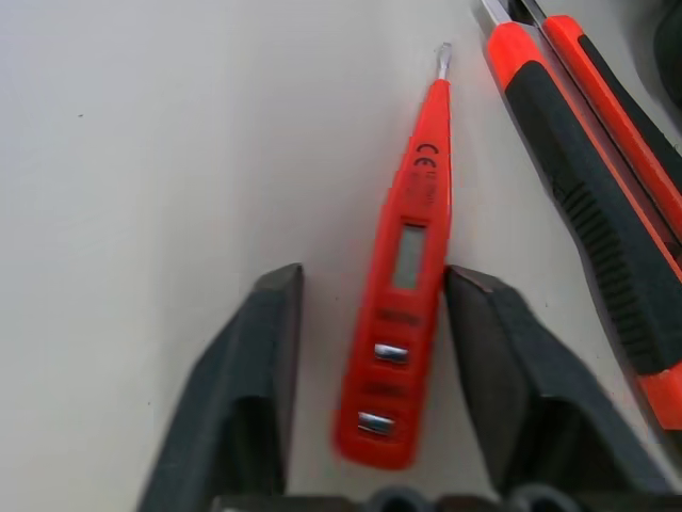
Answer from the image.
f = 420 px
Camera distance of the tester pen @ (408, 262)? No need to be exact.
It's about 9 cm away.

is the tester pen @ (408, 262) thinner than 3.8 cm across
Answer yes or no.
Yes

